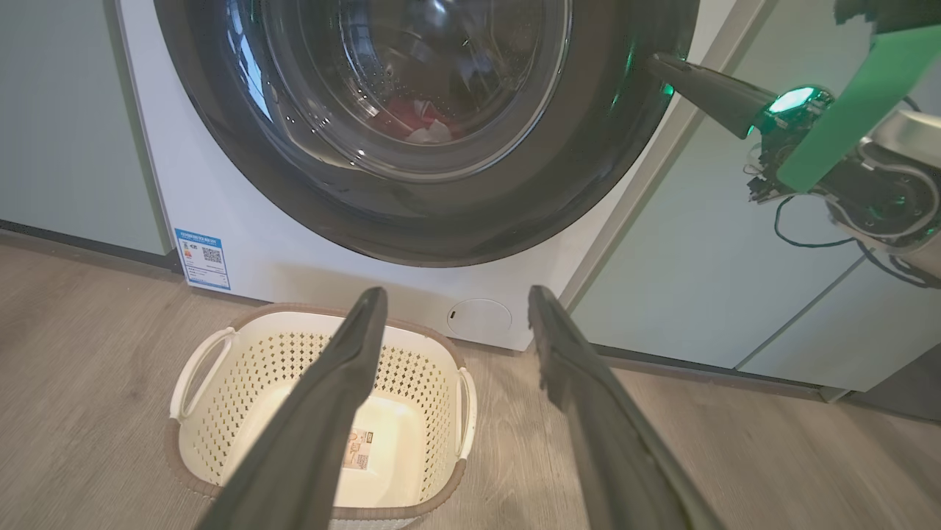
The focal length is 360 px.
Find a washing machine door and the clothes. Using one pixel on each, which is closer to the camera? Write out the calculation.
Washing machine door: pixel (587, 148), depth ≈ 39.0 cm
Clothes: pixel (420, 122), depth ≈ 43.2 cm
Comparison: 39.0 < 43.2
Answer: washing machine door
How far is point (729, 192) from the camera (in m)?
0.475
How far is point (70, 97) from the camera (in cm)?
40.9
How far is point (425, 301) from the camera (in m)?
0.608
